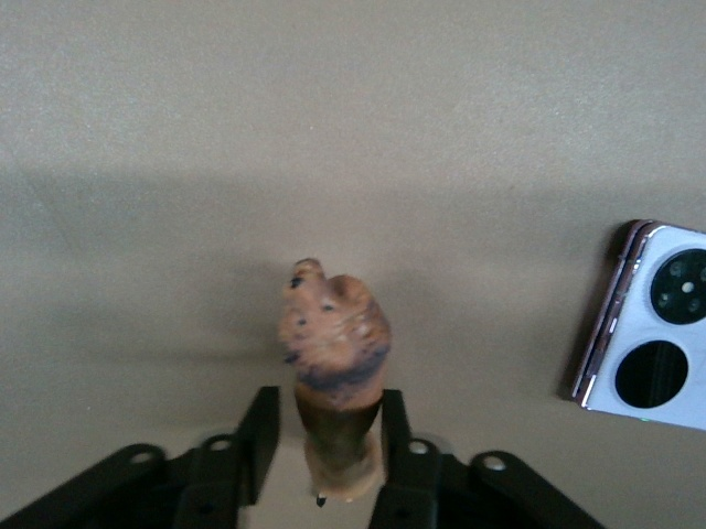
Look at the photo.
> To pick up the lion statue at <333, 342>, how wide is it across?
2.8 centimetres
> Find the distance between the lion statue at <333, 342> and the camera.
11.4 centimetres
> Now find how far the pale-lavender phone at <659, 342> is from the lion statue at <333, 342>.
14.6 centimetres
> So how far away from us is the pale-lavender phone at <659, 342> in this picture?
17.6 centimetres
